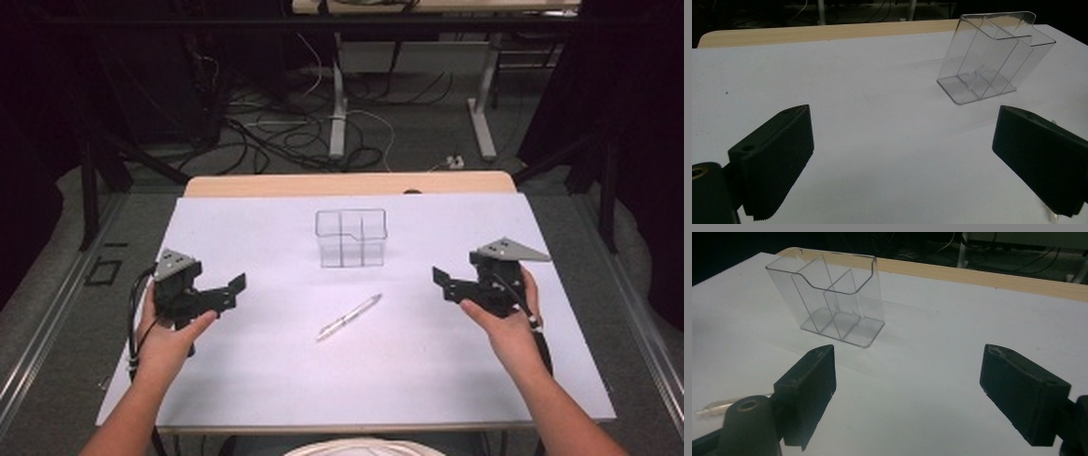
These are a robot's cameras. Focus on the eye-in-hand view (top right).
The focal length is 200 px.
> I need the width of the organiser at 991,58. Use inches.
6.3 inches.
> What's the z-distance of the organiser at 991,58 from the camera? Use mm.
232 millimeters.
